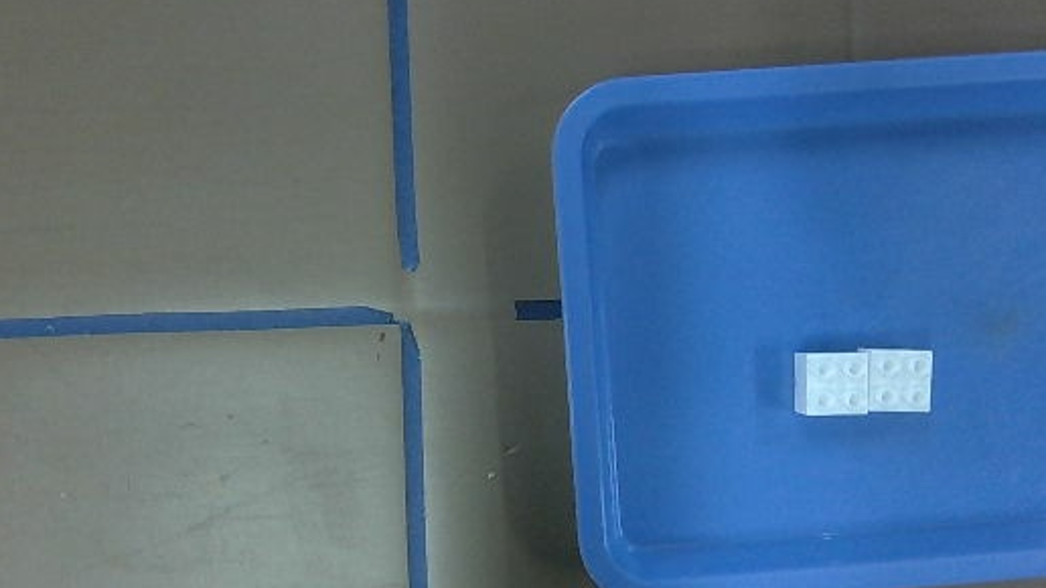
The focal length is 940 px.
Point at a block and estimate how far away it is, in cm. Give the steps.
Pixel: (830, 380)
Edge pixels: (795, 384), (866, 384)
Size in pixels = 866 - 795 = 71 px
Physical size ≈ 3.6 cm
Distance = focal length × physical size / size in pixels = 940 × 3.6 / 71 = 47.7 cm
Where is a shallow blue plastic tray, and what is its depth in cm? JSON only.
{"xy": [951, 207], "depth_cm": 50.2}
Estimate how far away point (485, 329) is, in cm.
50.1
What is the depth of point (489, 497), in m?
0.506
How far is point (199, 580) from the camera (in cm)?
50.4
